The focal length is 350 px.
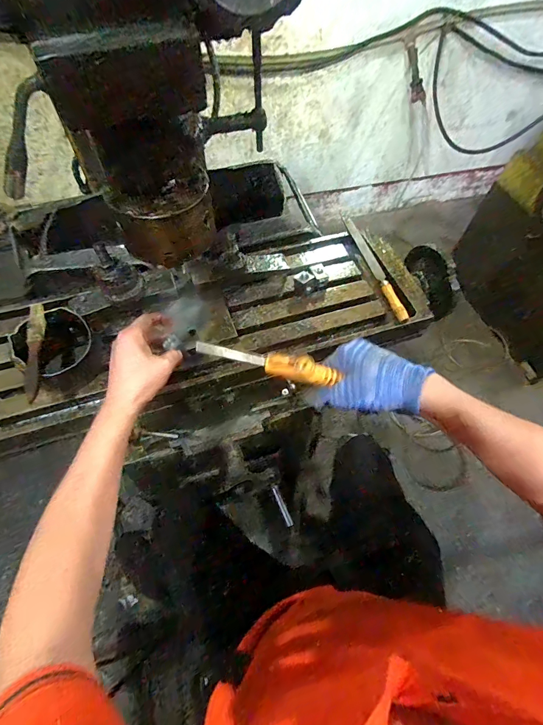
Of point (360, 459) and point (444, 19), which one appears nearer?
point (360, 459)

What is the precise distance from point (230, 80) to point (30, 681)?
5.600 ft

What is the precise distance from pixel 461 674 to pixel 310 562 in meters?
0.450

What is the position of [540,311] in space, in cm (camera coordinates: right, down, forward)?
(111.9, -21.4, 147.7)

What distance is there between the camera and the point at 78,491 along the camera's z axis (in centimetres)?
31.7

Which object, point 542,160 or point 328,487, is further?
point 542,160

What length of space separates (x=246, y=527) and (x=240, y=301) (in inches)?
16.13

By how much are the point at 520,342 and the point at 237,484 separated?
1559 mm

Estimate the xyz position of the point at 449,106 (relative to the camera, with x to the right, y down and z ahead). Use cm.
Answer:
(87.2, -125.1, 173.7)

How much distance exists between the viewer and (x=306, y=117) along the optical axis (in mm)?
1559

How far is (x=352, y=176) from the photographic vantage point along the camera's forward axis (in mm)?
1916

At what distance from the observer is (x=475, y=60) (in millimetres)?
1570

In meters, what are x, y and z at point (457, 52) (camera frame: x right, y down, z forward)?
(0.802, -1.337, 1.528)

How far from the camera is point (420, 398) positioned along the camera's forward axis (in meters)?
0.346

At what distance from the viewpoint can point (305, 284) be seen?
1.953 feet

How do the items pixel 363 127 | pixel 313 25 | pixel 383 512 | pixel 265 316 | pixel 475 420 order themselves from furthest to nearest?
1. pixel 363 127
2. pixel 313 25
3. pixel 383 512
4. pixel 265 316
5. pixel 475 420

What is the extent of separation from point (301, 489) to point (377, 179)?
6.239ft

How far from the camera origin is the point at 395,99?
5.229 feet

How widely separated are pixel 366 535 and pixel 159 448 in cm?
41.6

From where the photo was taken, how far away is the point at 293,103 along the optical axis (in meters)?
1.513

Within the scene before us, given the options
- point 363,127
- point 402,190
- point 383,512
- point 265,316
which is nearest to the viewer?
point 265,316

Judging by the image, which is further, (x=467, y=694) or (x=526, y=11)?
(x=526, y=11)

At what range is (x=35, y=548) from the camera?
285 mm
